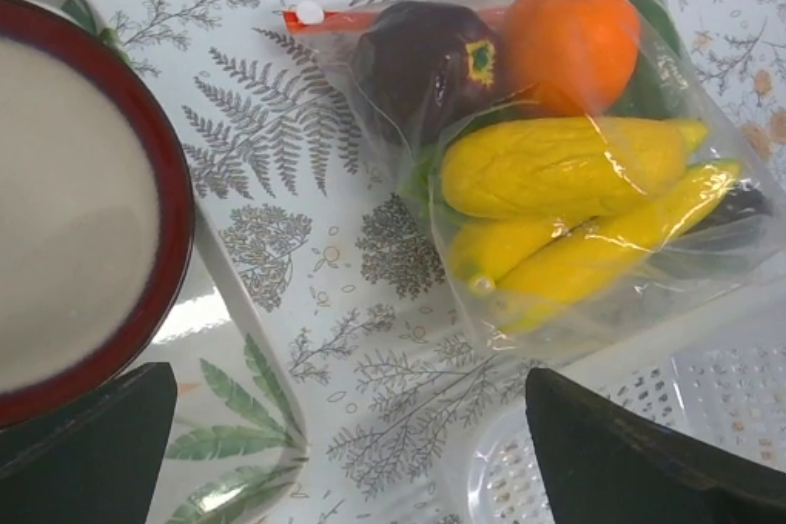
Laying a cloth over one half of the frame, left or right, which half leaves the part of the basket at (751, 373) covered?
right

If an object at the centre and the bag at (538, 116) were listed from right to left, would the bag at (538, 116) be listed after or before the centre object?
before

